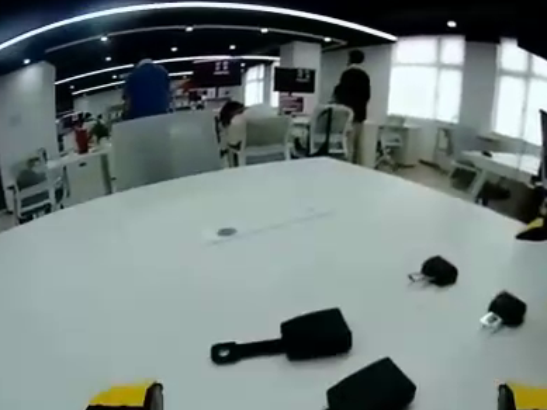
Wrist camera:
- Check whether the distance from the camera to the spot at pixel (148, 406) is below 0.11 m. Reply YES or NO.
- YES.
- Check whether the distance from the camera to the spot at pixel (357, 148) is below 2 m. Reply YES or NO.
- NO.
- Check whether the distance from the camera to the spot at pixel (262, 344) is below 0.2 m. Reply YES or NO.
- NO.
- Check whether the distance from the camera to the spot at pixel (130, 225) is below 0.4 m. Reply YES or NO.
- NO.
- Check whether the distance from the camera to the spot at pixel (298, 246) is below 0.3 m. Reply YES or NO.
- NO.
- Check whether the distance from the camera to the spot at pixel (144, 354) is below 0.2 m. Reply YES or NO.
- NO.
